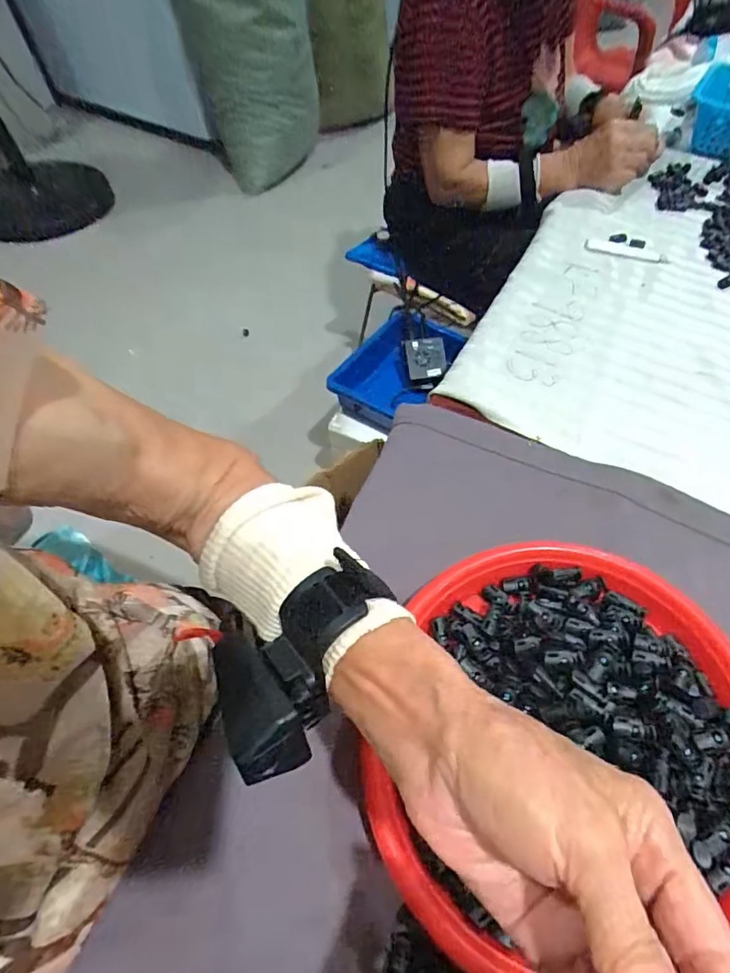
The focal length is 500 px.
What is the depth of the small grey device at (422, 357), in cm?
91.9
